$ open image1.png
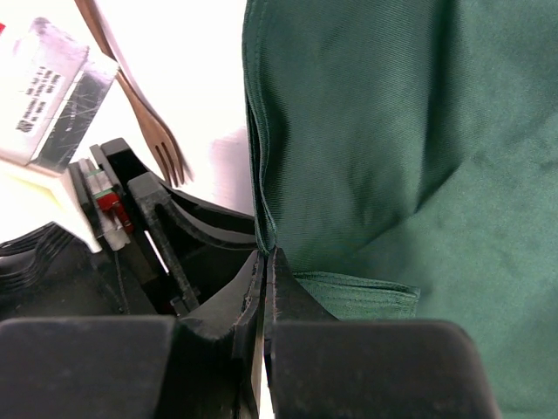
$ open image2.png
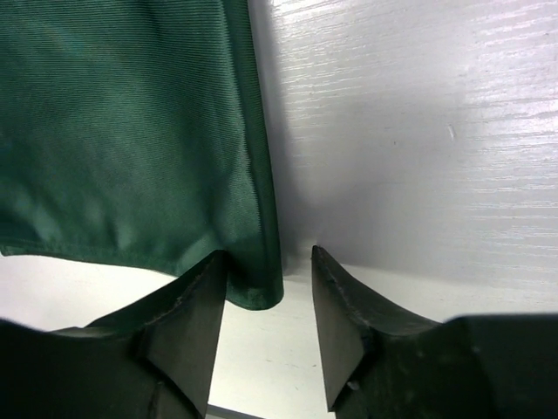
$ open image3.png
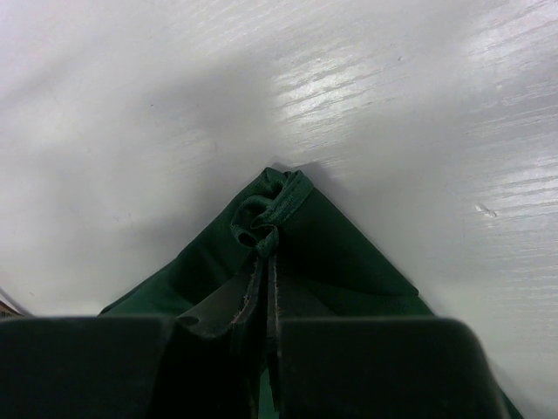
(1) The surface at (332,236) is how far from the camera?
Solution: approx. 13.4 cm
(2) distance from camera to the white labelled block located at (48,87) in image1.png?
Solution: approx. 10.4 cm
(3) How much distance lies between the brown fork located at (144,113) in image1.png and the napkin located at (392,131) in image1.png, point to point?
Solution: approx. 17.7 cm
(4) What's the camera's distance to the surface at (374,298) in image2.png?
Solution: approx. 9.0 cm
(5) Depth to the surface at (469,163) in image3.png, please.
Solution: approx. 11.7 cm
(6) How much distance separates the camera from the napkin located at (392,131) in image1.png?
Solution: approx. 18.5 cm
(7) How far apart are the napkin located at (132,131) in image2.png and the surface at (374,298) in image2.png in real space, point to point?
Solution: approx. 11.8 cm
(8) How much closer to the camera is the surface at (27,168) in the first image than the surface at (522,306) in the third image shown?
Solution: 2.0 cm
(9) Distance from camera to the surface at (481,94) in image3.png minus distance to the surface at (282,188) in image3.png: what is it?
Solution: approx. -2.5 cm
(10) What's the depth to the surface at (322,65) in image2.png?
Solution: approx. 10.7 cm
